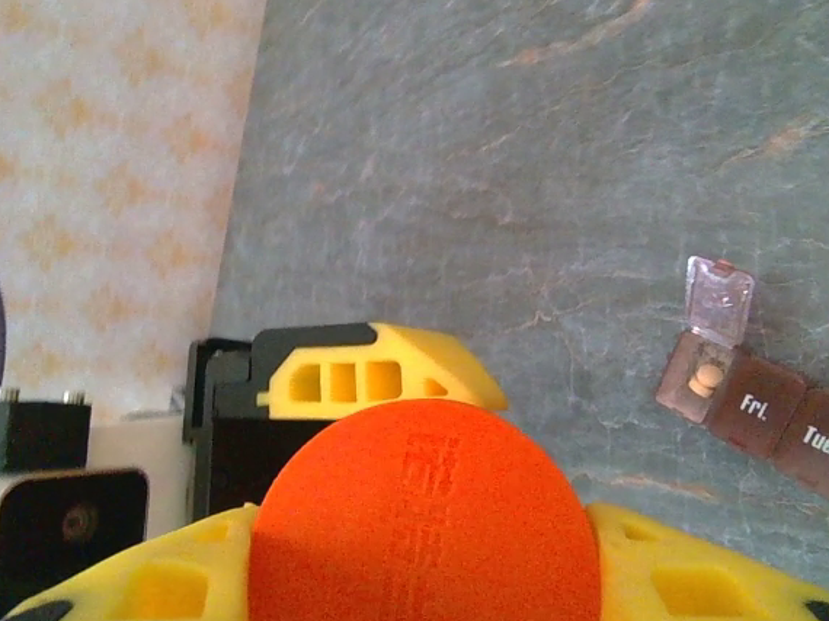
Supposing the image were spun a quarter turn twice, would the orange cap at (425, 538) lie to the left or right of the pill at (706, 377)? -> right
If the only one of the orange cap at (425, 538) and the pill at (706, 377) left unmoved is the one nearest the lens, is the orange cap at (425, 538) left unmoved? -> yes
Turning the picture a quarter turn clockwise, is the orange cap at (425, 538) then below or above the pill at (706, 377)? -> above
